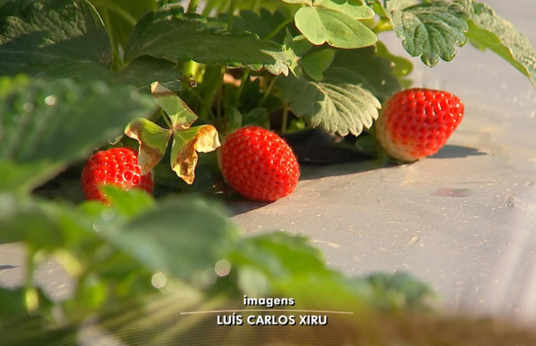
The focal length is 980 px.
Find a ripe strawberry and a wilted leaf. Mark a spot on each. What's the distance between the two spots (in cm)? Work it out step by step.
Ripe strawberry: pixel (418, 122), depth ≈ 45.5 cm
Wilted leaf: pixel (191, 148), depth ≈ 40.2 cm
Offset in the image plane ≈ 10.2 cm
Depth offset = 45.5 − 40.2 = 5.3 cm
Straight-line distance = √(offset in the image plane² + depth offset²) = √(10.2² + 5.3²) = 11.5 cm
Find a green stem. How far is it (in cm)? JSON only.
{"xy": [113, 43], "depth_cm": 46.9}
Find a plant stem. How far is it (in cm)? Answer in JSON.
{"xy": [220, 93], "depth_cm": 46.8}
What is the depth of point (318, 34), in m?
0.405
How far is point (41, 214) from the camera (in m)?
0.245
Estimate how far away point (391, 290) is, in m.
0.278
